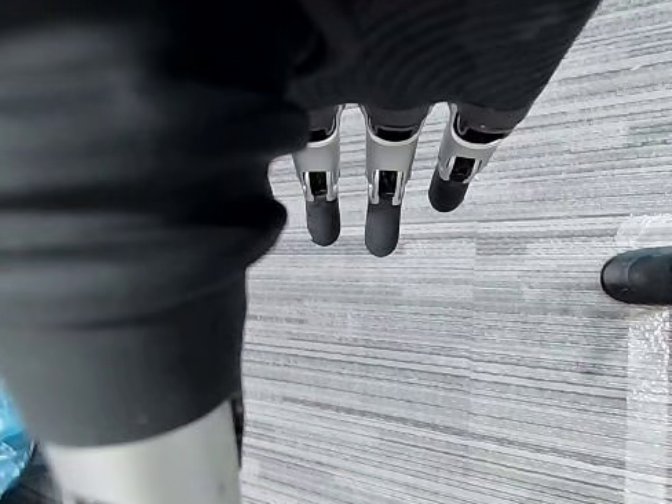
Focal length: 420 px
The range offset of the spot at pixel column 302, row 340 beyond the spot at pixel column 160, row 212 is 24.8 inches.
The distance from the camera to the spot at pixel column 148, row 75 is 1.6 inches.
Measured from the camera, the spot at pixel column 333, row 88 is 3.0 inches away.
Relative to the camera, the spot at pixel column 260, row 280 sits at a depth of 29.3 inches.
The range from the camera to the spot at pixel column 528, row 175 is 20.8 inches.
The 3D distance between the spot at pixel column 302, row 340 and the spot at pixel column 260, row 280 comes to 5.5 inches.
